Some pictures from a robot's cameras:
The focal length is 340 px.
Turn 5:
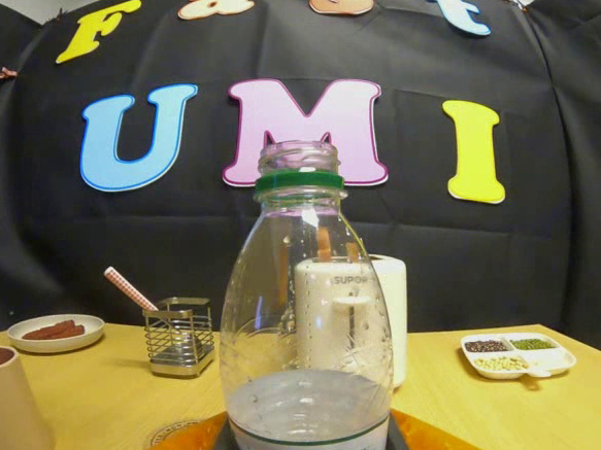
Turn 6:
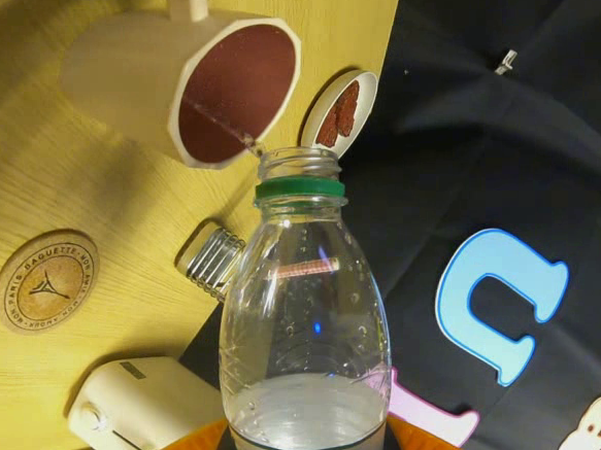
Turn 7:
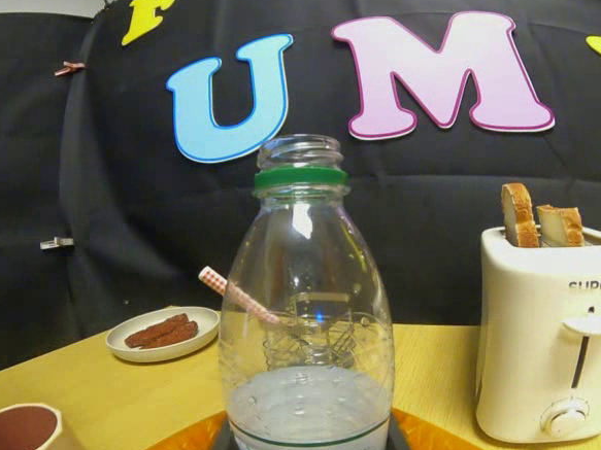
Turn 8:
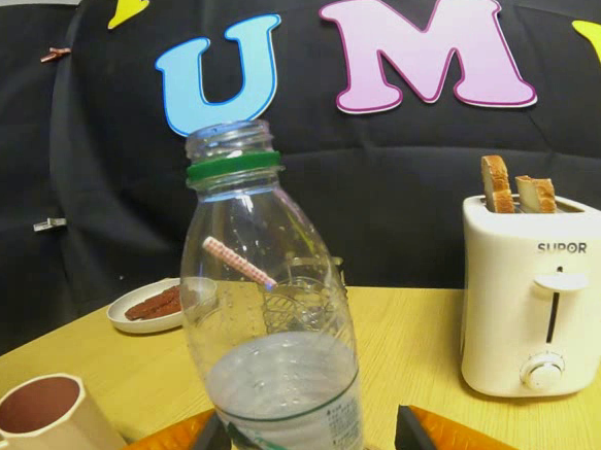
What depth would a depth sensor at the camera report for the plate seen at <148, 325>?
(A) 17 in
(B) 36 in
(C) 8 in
A
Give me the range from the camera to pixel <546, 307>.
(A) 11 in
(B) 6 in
B
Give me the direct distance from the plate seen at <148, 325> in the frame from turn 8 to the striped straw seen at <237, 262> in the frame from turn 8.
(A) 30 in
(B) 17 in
B
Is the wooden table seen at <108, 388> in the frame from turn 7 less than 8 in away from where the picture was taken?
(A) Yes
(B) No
B
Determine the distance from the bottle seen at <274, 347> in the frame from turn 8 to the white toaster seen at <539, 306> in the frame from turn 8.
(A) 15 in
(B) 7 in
B
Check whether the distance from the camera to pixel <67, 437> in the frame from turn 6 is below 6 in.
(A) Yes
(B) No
B
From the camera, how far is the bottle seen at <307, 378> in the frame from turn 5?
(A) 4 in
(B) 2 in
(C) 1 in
A
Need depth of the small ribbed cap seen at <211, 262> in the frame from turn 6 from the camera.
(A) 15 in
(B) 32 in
A
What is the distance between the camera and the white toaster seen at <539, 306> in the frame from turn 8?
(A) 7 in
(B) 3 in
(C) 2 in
A
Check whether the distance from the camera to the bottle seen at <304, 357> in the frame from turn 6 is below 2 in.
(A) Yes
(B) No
B
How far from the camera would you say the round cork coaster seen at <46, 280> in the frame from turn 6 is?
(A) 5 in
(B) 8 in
B
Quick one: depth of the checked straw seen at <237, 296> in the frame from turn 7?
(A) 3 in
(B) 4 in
B
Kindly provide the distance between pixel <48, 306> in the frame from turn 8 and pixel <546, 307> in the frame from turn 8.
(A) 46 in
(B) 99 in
A
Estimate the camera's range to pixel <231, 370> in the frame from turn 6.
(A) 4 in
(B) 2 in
A
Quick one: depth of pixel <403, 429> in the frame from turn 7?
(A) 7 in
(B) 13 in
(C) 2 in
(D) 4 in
D
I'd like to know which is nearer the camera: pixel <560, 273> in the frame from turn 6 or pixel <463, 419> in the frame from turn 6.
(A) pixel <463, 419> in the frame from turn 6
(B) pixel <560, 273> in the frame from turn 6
A
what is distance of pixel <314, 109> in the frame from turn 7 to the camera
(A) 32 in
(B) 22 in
B
